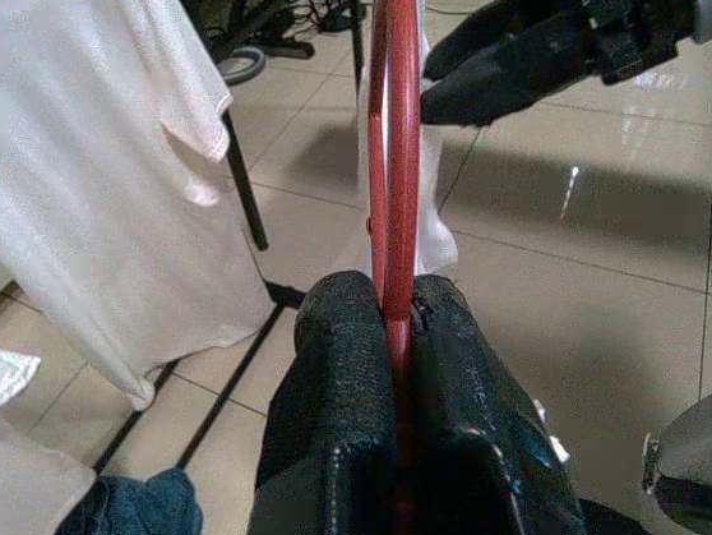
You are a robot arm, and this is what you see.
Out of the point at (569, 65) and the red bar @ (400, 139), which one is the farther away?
Of the point at (569, 65) and the red bar @ (400, 139), the one farther from the camera is the point at (569, 65).
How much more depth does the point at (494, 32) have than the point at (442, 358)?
The range offset of the point at (494, 32) beyond the point at (442, 358) is 18.7 centimeters.
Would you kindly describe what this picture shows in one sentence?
Dark gripper fingers hold a slim red object above a shiny floor, with pale fabric hanging near a black metal frame.
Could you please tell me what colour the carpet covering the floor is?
The floor is tiled, not carpeted.
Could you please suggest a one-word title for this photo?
Gripping
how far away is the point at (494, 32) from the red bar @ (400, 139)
Straight-line distance, the red bar @ (400, 139) to the point at (494, 32): 21.9 centimeters.
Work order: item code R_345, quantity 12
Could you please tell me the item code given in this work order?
The item code is R_345.
